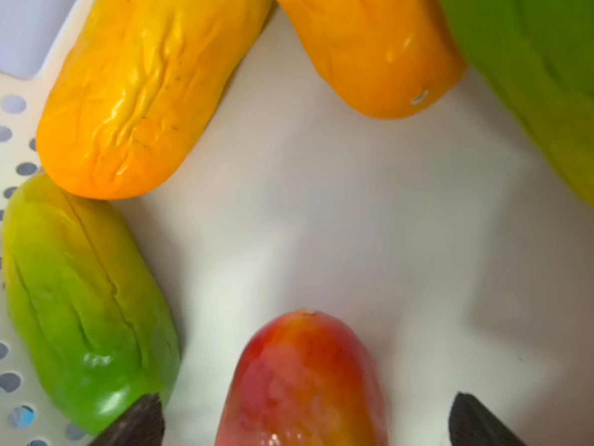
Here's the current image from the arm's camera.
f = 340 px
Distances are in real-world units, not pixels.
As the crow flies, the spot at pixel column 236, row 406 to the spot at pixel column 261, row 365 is 0.013 meters.
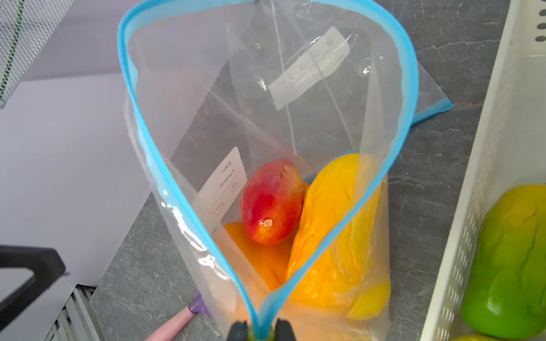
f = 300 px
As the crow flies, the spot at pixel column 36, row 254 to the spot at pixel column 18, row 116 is 0.458 meters.
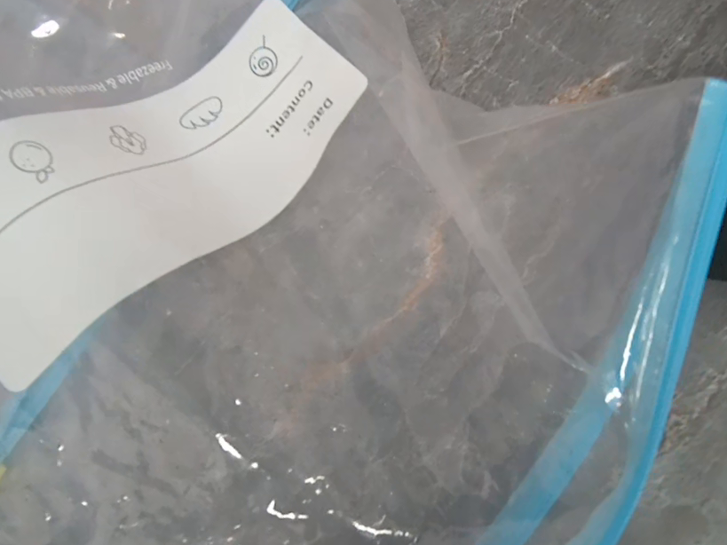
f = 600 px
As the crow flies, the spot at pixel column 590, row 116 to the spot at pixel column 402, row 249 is 0.084 meters.
